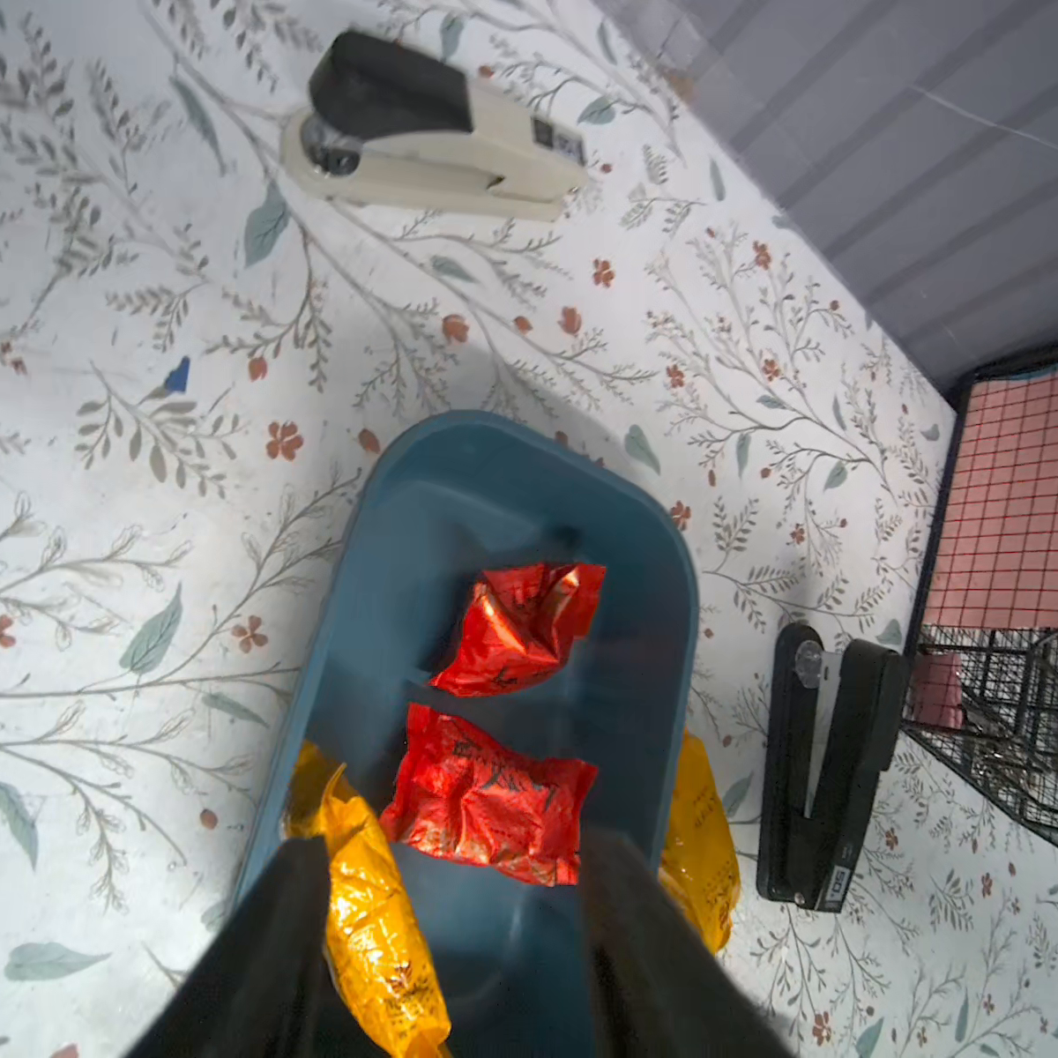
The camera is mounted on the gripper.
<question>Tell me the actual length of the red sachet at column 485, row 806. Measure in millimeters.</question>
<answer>That's around 79 millimetres.</answer>
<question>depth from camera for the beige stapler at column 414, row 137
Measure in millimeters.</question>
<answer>That's 258 millimetres.</answer>
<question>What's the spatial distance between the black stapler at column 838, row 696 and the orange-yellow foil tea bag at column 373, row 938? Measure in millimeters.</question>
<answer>Straight line: 297 millimetres.</answer>
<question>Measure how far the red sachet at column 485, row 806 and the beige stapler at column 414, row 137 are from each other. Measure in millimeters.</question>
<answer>I get 270 millimetres.</answer>
